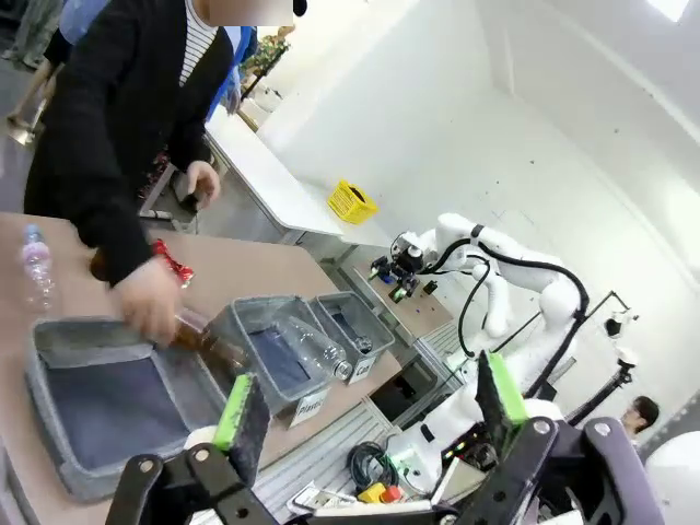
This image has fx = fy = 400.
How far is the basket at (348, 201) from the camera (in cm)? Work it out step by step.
Physical span ≈ 31.3 cm
Edge pixels: (335, 188), (366, 219)
Span in the image = √((366 − 335)² + (219 − 188)²) = 44 px
Distance from the camera = focal length × physical span ÷ span in the image = 400 × 31.3 ÷ 44 = 284.5 cm
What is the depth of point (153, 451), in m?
0.48
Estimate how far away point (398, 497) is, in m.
0.85
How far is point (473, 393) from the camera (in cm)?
100.9
